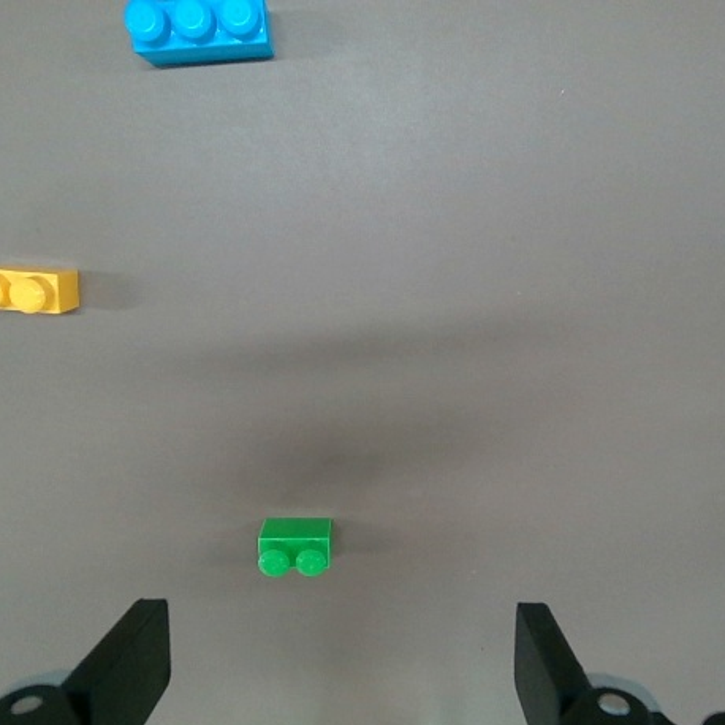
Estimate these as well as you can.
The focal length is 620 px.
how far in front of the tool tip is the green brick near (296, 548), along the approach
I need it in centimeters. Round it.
37 centimeters.

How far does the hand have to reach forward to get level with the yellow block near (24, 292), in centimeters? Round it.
30 centimeters.

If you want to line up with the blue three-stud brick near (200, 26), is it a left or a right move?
Left.

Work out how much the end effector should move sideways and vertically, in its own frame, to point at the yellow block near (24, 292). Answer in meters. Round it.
0.26 meters left / 0.11 meters up.

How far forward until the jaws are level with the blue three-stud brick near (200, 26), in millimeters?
274 millimeters.

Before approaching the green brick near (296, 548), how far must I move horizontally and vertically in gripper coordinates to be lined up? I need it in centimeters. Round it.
7 centimeters left / 12 centimeters down.

